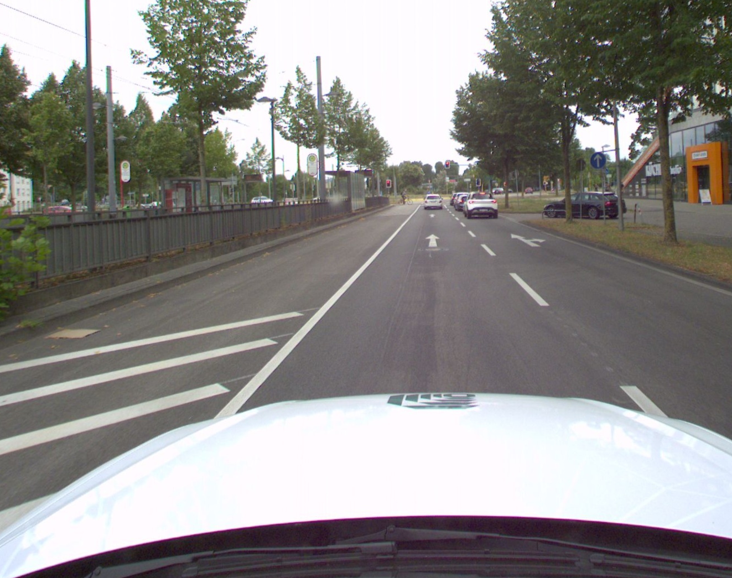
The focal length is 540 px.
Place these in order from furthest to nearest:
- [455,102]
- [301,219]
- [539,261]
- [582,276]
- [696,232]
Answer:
[455,102] → [301,219] → [696,232] → [539,261] → [582,276]

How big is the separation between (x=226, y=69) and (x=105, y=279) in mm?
6661

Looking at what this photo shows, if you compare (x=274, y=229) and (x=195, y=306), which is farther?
(x=274, y=229)

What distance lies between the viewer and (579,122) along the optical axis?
1967 cm

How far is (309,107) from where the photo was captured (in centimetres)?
2394

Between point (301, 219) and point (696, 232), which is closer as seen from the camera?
point (696, 232)

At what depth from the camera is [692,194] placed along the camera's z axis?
116ft

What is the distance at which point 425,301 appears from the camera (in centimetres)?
771

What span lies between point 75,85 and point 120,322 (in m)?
44.9

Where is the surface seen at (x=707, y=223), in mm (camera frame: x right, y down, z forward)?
(14436, -2611, 21124)

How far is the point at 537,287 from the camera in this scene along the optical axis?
8524mm

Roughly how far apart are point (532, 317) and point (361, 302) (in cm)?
246

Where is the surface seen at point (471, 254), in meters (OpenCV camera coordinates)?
(2.72, -0.88, 13.50)

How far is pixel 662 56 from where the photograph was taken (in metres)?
10.6

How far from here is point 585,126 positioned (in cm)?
2257

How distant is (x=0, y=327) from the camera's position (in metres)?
6.54

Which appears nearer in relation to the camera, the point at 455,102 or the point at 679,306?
the point at 679,306

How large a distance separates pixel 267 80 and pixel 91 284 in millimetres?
8179

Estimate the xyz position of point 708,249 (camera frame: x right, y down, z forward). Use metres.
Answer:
(7.80, -0.83, 11.49)

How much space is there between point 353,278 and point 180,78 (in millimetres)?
8306

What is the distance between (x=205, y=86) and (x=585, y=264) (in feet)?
32.2

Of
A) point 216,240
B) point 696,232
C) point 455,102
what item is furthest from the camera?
point 455,102

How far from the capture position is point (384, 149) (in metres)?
42.6
